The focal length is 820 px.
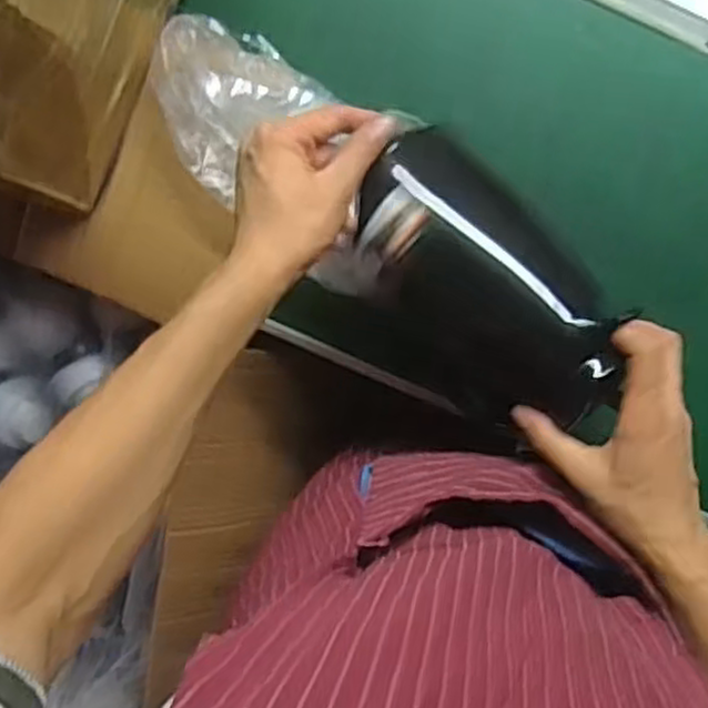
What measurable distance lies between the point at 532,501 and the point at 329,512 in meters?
0.143

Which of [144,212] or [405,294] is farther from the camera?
[144,212]

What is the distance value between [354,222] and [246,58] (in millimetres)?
180

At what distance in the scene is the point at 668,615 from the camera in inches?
18.06

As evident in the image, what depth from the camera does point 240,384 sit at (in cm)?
70.2

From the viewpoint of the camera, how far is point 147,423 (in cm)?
43.5

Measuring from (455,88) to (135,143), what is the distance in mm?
250

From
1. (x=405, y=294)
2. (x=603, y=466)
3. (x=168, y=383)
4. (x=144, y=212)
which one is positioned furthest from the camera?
(x=144, y=212)

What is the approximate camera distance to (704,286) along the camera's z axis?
0.646 m

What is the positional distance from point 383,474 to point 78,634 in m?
0.226

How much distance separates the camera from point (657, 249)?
648mm

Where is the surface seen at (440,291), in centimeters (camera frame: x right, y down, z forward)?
(6.4, -4.6, 60.1)

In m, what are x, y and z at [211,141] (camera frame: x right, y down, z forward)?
(-0.102, -0.154, 0.625)

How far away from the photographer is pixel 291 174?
0.495 metres

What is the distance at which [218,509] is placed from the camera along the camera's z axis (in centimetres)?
72.8

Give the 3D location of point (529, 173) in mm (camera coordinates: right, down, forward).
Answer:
(138, -141, 639)

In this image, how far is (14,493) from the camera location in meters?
0.398

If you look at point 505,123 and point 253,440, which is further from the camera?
point 253,440

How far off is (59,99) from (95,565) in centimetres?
29.5

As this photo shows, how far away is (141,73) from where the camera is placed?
2.094ft

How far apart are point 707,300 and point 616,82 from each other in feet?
0.613

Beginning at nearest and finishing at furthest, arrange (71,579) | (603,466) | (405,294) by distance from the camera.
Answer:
(71,579) < (603,466) < (405,294)
